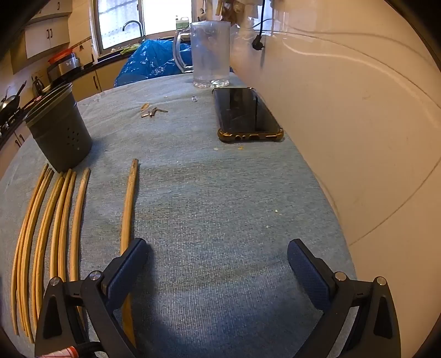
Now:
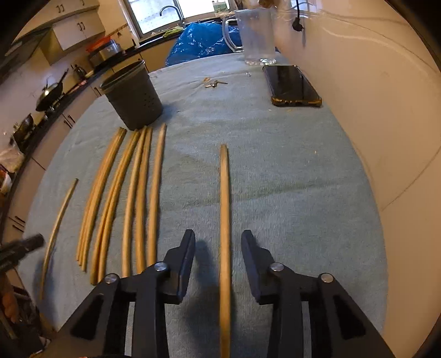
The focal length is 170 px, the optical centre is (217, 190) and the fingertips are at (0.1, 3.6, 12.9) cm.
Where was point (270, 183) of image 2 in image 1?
[213, 267]
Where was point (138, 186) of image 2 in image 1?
[58, 257]
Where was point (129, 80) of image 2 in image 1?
[52, 110]
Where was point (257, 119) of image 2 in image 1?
[199, 163]
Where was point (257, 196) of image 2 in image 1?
[196, 286]
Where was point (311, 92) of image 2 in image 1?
[270, 122]
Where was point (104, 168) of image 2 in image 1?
[30, 223]
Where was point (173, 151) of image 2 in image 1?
[93, 212]
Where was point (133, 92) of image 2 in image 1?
[58, 125]
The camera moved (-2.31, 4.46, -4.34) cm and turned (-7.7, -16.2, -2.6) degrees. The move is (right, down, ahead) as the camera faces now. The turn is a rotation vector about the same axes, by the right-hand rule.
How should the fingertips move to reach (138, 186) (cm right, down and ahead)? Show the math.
In image 1: (58, 257)
Lens distortion: too large to triangulate
Depth by eye ≈ 18.4 cm
Right of the camera ≈ -9.3 cm
Down from the camera ≈ -0.5 cm
From the fingertips = (right, down, depth) − fingertips = (-9.3, -0.5, 18.4) − (0.1, 3.6, 12.9) = (-9.4, -4.1, 5.5) cm
Between the fingers? no
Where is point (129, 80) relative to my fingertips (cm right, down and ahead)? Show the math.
In image 1: (52, 110)
Lens distortion: too large to triangulate
Depth by eye ≈ 17.9 cm
Right of the camera ≈ -12.4 cm
Down from the camera ≈ -15.6 cm
From the fingertips = (right, down, depth) − fingertips = (-12.4, -15.6, 17.9) − (0.1, 3.6, 12.9) = (-12.5, -19.2, 5.0) cm
Between the fingers? no
